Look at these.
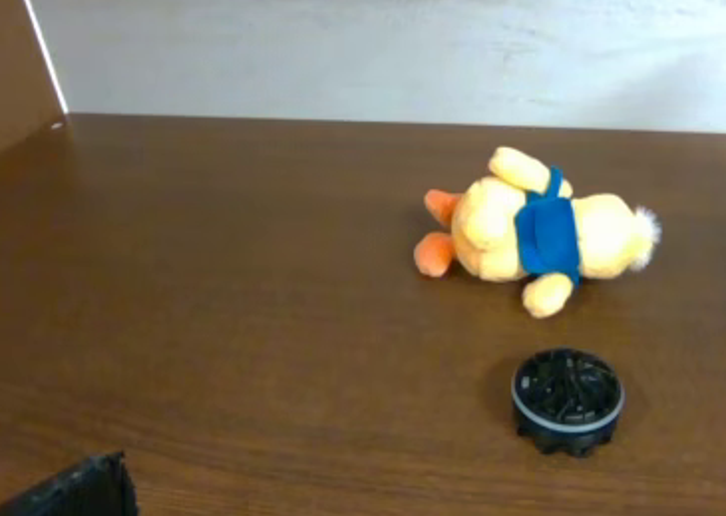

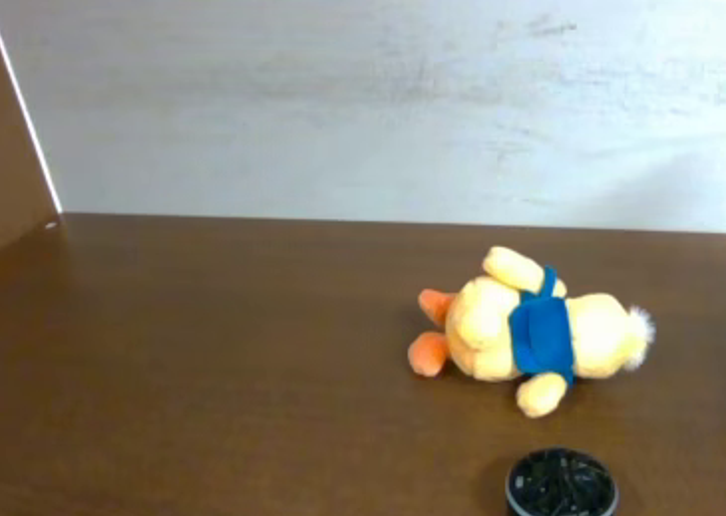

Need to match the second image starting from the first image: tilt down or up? up
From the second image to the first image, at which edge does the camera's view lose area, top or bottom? top
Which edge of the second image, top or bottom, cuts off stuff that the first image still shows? bottom
